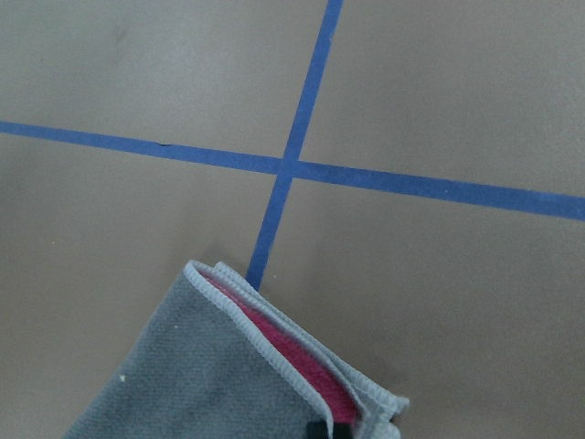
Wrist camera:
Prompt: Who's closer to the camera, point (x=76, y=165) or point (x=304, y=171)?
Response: Closer: point (x=304, y=171)

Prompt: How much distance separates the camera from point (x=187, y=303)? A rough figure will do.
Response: 0.22 m or so.

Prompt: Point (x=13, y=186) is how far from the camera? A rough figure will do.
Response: 0.33 m, roughly.

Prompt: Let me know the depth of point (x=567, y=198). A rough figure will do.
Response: 0.18 m.

